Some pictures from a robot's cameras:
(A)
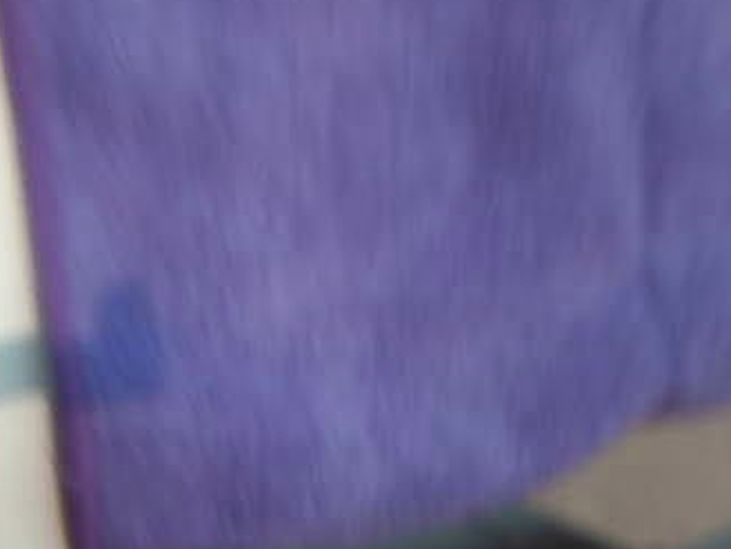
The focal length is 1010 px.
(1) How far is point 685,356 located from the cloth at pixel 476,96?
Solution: about 9.1 cm
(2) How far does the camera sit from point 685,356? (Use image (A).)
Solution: about 26.3 cm
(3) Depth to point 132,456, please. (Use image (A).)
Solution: about 18.6 cm
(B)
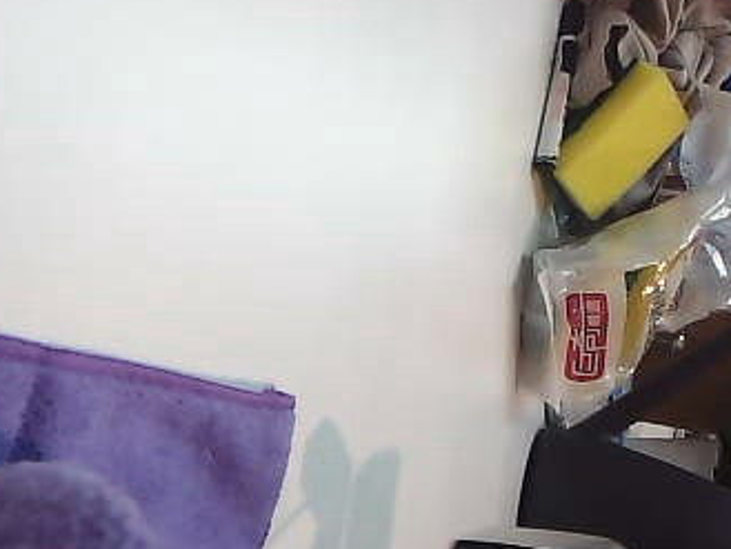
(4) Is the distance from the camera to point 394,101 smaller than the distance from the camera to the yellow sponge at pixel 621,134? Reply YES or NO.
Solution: YES
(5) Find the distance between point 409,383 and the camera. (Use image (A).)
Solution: about 22.7 cm
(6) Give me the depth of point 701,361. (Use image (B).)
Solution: about 87.0 cm
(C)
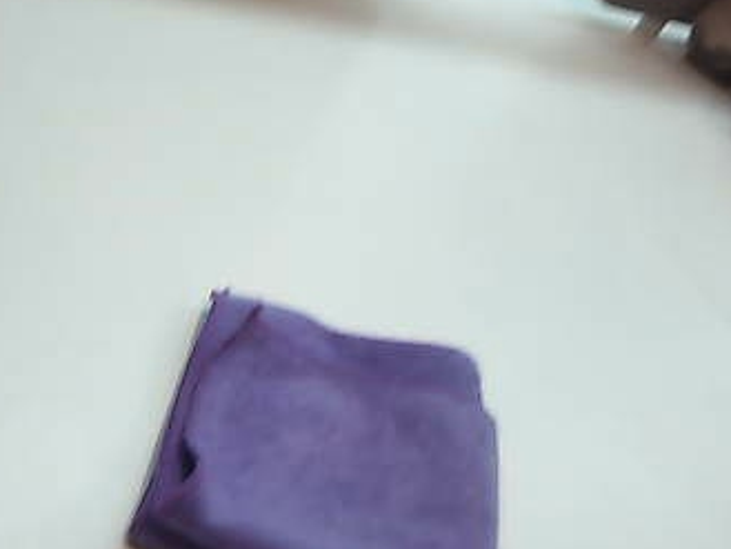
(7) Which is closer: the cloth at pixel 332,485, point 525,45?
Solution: the cloth at pixel 332,485
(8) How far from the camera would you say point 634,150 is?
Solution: about 82.6 cm
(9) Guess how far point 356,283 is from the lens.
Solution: about 55.3 cm
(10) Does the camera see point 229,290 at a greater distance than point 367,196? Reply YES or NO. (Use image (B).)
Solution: NO
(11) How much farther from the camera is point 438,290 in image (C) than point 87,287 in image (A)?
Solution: 40.1 cm
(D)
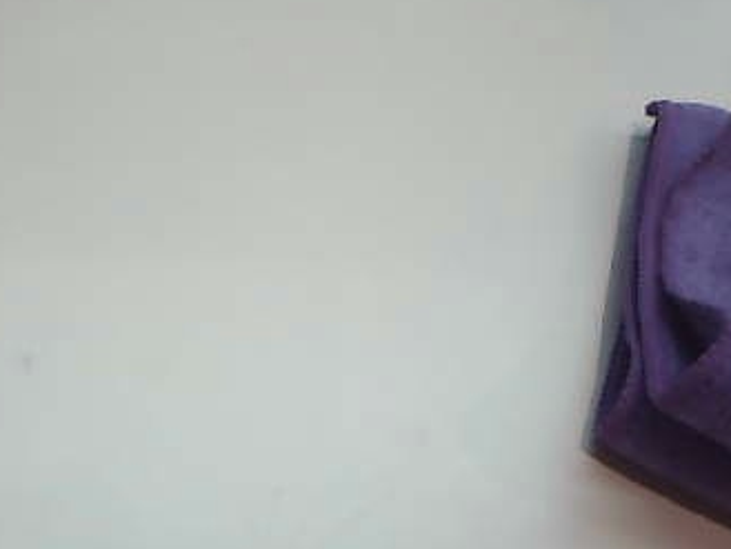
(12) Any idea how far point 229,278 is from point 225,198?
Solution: about 2.9 cm
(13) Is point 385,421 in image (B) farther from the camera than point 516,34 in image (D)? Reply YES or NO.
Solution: YES
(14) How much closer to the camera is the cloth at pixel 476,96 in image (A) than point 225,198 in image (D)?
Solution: 4.9 cm
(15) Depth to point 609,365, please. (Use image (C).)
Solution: about 60.3 cm
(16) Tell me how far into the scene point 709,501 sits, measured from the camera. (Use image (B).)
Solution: about 83.2 cm
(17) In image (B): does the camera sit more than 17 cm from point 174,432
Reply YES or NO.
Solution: YES
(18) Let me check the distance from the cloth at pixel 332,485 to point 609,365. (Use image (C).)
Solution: about 23.6 cm
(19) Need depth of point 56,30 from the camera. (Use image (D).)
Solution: about 30.2 cm
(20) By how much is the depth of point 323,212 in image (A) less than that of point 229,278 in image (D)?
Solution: 4.5 cm
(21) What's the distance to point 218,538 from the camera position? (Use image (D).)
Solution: about 20.3 cm
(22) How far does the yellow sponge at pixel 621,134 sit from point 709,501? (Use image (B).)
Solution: about 30.3 cm
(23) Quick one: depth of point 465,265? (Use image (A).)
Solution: about 22.9 cm
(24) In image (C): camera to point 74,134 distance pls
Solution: about 53.8 cm
